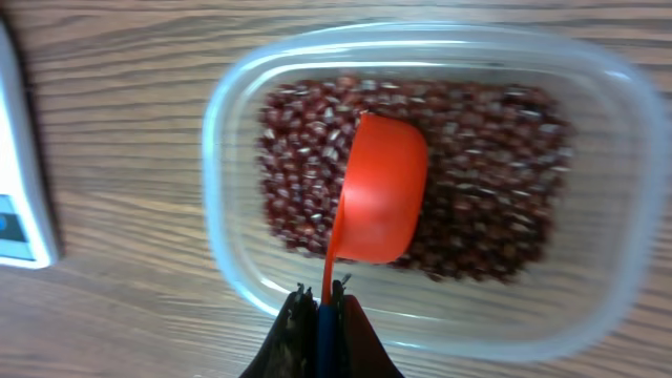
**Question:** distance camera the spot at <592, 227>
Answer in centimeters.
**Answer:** roughly 17.6 centimeters

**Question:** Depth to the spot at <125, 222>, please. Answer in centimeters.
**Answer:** roughly 24.6 centimeters

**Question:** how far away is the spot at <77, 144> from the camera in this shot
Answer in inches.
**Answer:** roughly 9.4 inches

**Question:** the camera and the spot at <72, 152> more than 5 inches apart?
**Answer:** yes

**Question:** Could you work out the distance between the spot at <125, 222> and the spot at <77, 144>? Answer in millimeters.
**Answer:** roughly 64 millimeters

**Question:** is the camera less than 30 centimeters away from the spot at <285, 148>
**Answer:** yes

